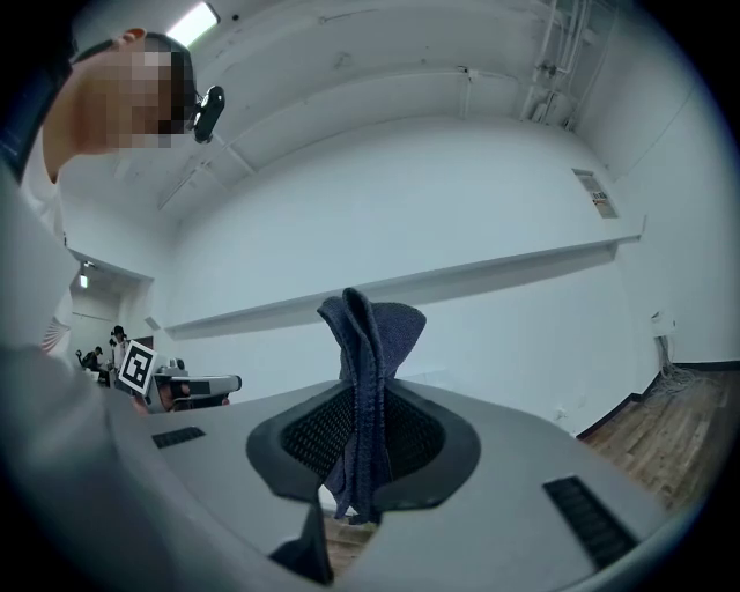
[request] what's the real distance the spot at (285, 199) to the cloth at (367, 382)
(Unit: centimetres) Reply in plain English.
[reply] They're about 165.9 centimetres apart.
